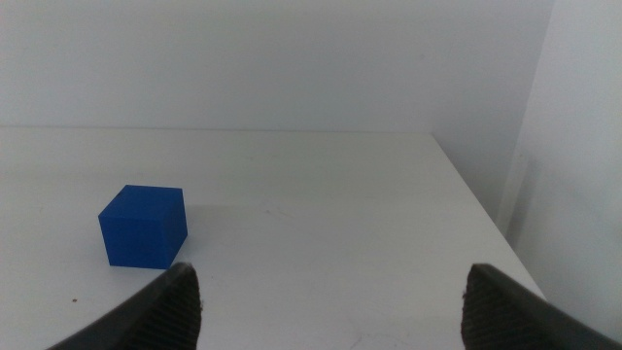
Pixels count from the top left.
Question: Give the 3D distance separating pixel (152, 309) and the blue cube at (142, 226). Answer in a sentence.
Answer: The Euclidean distance from pixel (152, 309) to the blue cube at (142, 226) measures 28.0 centimeters.

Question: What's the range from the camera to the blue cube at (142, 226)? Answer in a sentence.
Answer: The blue cube at (142, 226) sits 35.1 centimeters from the camera.

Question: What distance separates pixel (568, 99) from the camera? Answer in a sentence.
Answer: Pixel (568, 99) has a depth from the camera of 55.7 centimeters.

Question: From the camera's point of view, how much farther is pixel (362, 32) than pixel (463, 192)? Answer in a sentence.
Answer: The difference in camera distance, pixel (362, 32) minus pixel (463, 192), is 9.0 centimeters.

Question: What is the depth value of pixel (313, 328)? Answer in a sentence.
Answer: Looking through the camera, pixel (313, 328) is about 31.6 centimeters away.

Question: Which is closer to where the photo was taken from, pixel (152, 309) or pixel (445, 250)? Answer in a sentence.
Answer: Depth-wise, of pixel (152, 309) and pixel (445, 250), the nearer is pixel (152, 309).

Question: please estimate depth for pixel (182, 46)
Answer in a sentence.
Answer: The camera is separated from pixel (182, 46) by 59.1 centimeters.

